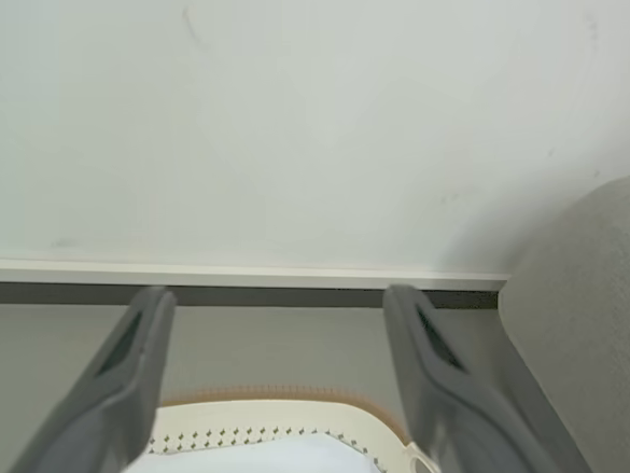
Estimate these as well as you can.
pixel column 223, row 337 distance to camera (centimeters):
69
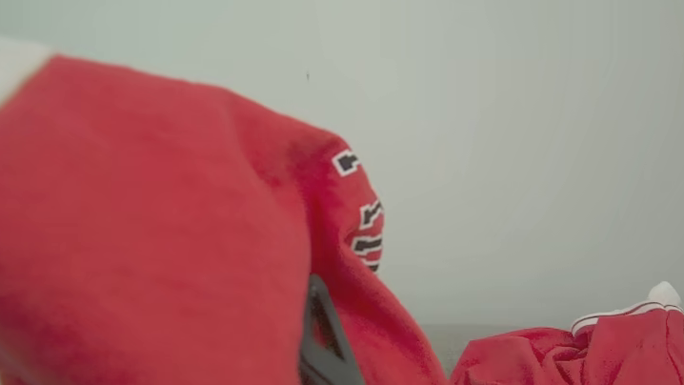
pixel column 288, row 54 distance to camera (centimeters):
56
